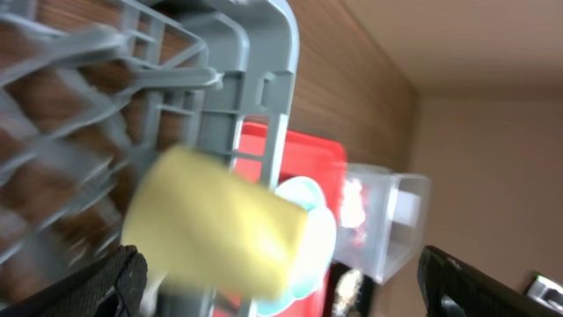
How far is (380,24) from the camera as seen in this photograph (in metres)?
0.50

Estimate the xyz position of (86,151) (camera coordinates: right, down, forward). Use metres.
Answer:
(-0.132, -0.005, 0.191)

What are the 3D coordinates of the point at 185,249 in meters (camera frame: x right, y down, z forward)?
(-0.051, 0.047, 0.150)

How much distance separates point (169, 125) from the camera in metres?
0.24

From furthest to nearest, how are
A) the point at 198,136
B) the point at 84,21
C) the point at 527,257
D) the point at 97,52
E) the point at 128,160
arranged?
the point at 527,257 → the point at 198,136 → the point at 128,160 → the point at 84,21 → the point at 97,52

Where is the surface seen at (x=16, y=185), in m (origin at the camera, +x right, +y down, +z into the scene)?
(-0.157, 0.015, 0.166)

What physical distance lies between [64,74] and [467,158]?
1.00 metres

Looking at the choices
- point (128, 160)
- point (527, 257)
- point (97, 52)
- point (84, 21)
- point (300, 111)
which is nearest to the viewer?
point (97, 52)

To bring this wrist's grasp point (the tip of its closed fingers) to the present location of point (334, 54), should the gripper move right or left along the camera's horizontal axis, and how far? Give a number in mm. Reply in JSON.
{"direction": "right", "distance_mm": 83}

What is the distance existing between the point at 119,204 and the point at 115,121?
61 millimetres

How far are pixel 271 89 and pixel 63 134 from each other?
13.8cm

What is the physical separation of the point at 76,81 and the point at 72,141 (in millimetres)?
38

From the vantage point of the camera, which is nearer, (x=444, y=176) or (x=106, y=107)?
(x=106, y=107)

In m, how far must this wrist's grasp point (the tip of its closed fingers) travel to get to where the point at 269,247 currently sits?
0.05

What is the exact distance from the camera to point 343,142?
50.9cm

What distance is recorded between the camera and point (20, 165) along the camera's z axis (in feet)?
0.54

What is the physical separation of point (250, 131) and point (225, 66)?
3.80 inches

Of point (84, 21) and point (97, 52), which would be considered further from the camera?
point (84, 21)

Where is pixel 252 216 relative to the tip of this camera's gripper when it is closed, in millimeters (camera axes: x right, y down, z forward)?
(-14, -4, 55)

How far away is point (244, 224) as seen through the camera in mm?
148

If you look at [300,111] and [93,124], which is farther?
[300,111]

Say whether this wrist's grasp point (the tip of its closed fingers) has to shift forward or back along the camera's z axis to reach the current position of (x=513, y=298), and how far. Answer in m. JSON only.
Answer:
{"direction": "back", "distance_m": 0.035}

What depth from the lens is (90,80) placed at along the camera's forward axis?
18.7 cm

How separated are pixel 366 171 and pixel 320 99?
17.1cm

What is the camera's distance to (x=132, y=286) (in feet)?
0.29

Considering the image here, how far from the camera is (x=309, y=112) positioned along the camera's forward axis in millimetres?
408

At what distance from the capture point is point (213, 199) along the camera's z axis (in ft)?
0.50
